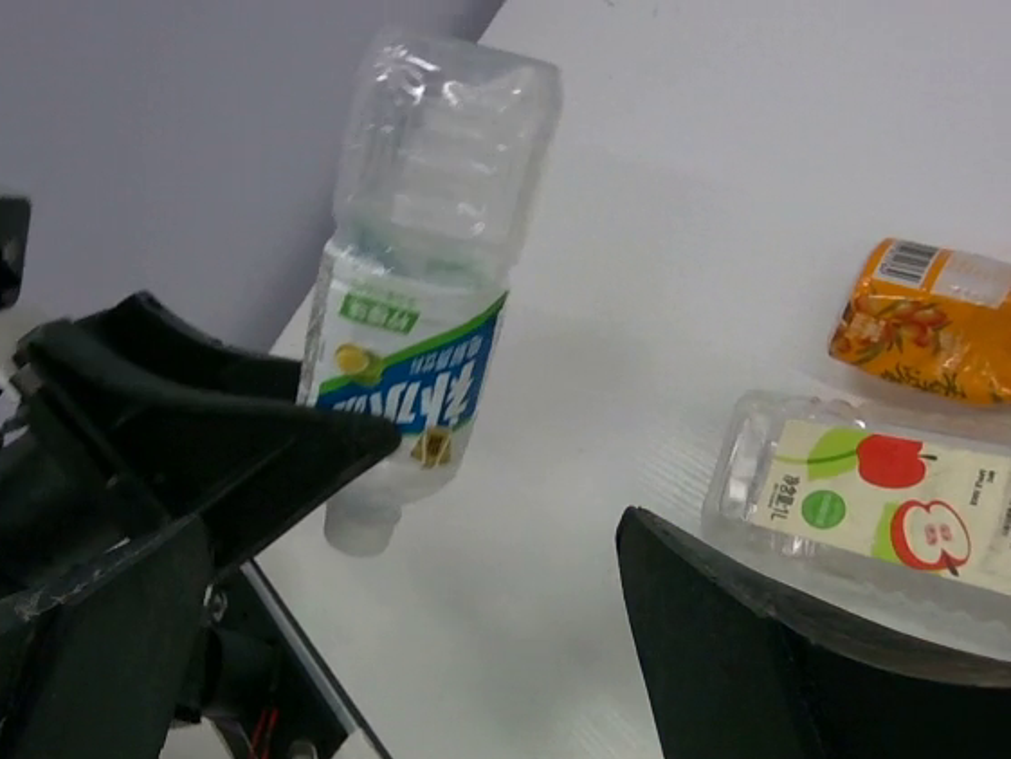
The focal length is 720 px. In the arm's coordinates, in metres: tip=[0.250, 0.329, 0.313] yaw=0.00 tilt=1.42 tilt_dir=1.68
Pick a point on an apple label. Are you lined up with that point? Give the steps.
Apple label: at (867, 496)
Going straight down, the gripper lands at: (770, 701)
Gap right in the picture ≈ 0.073 m
Gap up in the picture ≈ 0.061 m
Picture right, in the arm's axes = (cos(yaw), sin(yaw)) = (cos(0.00), sin(0.00)) = (1.000, 0.000)
Picture up, in the arm's axes = (-sin(yaw), cos(yaw)) = (0.000, 1.000)
Move = gap right · picture right + gap up · picture up = 0.073 · (1.000, 0.000) + 0.061 · (0.000, 1.000) = (0.073, 0.061) m
Target = tip + move = (0.250, 0.329) + (0.073, 0.061) = (0.323, 0.390) m
Length of the move = √(0.073² + 0.061²) = 0.095 m
Lined up (within 0.02 m)? 0.095 ≥ 0.02, so no
